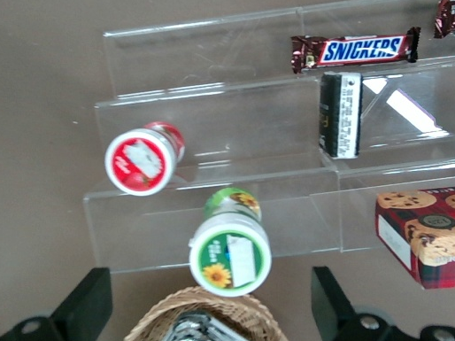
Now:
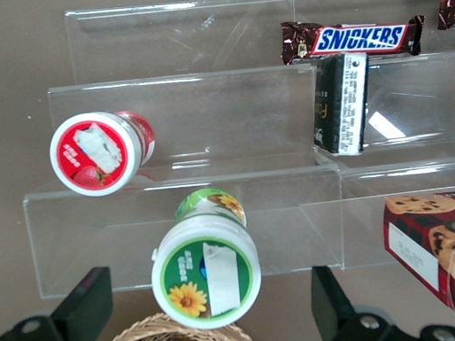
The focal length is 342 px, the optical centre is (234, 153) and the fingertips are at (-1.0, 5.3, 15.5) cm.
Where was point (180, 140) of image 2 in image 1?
[205, 144]
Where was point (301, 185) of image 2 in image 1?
[306, 184]
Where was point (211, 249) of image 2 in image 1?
[233, 239]
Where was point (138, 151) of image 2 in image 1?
[173, 159]
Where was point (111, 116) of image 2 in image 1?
[151, 132]
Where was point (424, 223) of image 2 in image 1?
[403, 217]
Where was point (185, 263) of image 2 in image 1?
[214, 249]
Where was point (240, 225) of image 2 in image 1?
[255, 220]
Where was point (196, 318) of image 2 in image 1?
[222, 288]
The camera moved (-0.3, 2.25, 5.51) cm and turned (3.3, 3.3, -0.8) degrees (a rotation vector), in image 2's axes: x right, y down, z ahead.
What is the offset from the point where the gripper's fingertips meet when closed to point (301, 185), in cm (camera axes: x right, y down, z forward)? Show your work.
Match in image 1: (306, 184)
Lens distortion: small
With the camera's turn undone = (306, 184) rotated by (-3.3, -3.3, 0.8) degrees = (286, 204)
Disparity in y = 204 - 185 = 19 px
Pixels from centre = 204 - 153 = 51 px
Depth = (focal length * move down - pixels from centre * move ahead) / disparity = (342 * 2.25 - 51 * 5.51) / 19 = (769.5 - 281.01) / 19 = 488.49 / 19 = 25.7 cm
Right of the camera = (x - centre x) * depth / focal length = (301 - 234) * 25.7 / 342 = 5.0 cm
Down from the camera = (y - centre y) * depth / focal length = (185 - 153) * 25.7 / 342 = 2.4 cm
From the fingertips = (right, down, depth) - fingertips = (5.0, 2.4, 25.7) - (-1.0, 5.3, 15.5) = (6.0, -2.9, 10.2) cm
Between the fingers? no
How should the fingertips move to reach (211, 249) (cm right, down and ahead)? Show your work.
Match in image 1: (233, 239)
Lens distortion: small, but the point shifts too little to triangulate reliably
Depth: about 16.6 cm
Right of the camera = (x - centre x) * depth / focal length = (211 - 234) * 16.6 / 342 = -1.1 cm
Down from the camera = (y - centre y) * depth / focal length = (249 - 153) * 16.6 / 342 = 4.7 cm
From the fingertips = (right, down, depth) - fingertips = (-1.1, 4.7, 16.6) - (-1.0, 5.3, 15.5) = (-0.1, -0.6, 1.1) cm
Between the fingers? maybe
